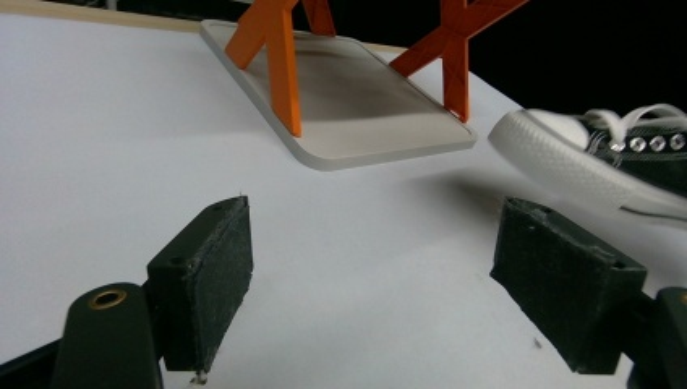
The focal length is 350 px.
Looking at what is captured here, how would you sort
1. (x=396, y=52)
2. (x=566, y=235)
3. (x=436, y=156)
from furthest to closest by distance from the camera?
1. (x=396, y=52)
2. (x=436, y=156)
3. (x=566, y=235)

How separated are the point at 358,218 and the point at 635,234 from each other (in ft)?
1.094

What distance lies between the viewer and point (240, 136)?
26.8 centimetres

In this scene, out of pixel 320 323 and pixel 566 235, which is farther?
pixel 320 323

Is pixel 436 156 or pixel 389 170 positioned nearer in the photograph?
pixel 389 170

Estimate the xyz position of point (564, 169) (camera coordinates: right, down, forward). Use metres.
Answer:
(0.152, -0.017, 0.238)

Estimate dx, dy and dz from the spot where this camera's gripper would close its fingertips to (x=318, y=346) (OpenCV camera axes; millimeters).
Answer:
(-22, 66, 54)

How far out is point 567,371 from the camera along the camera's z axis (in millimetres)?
204

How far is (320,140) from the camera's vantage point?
286 mm

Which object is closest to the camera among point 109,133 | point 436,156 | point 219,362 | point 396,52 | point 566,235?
point 566,235

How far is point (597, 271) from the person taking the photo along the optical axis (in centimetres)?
6.9

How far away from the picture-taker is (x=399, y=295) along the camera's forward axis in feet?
0.673

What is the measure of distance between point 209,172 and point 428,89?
0.371 meters

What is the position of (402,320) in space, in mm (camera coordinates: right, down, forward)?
(34, 70, 193)

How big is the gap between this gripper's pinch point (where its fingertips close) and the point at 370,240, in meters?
0.122

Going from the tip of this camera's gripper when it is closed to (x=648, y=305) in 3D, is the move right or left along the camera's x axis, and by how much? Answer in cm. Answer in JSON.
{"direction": "right", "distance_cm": 4.9}

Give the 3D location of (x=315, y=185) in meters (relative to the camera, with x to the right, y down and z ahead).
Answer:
(-0.019, -0.006, 0.255)

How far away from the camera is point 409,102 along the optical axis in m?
0.410

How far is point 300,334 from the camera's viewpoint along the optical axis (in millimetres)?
167

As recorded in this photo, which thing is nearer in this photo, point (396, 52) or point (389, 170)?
point (389, 170)

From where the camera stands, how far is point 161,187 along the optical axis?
0.206 m

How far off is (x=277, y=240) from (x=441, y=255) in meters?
0.115

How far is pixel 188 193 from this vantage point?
0.686 ft

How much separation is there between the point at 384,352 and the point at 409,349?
0.014 metres

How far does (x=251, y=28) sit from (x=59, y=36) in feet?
0.525

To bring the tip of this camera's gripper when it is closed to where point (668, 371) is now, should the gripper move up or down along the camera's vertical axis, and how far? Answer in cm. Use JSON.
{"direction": "down", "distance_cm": 2.3}

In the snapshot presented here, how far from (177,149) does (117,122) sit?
1.80 inches
